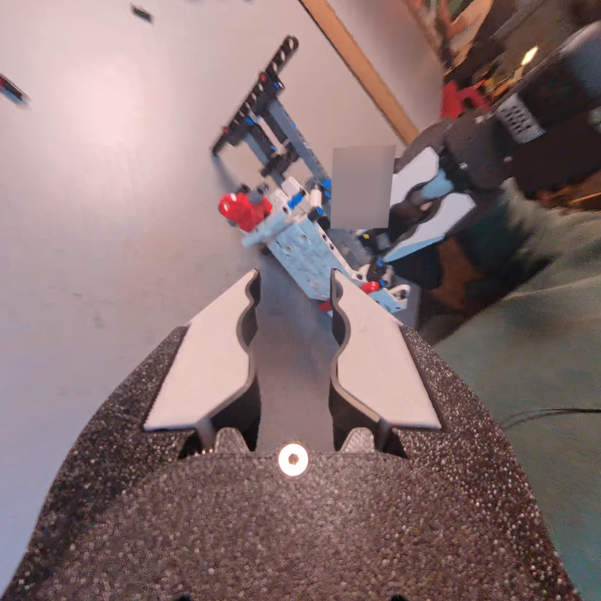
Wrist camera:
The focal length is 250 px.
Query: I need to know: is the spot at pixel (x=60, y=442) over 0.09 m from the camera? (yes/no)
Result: yes
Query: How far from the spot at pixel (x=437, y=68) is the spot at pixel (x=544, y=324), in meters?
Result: 1.351 m
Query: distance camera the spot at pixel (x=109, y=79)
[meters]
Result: 0.187 m
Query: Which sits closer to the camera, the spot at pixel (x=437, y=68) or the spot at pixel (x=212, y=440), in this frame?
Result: the spot at pixel (x=212, y=440)
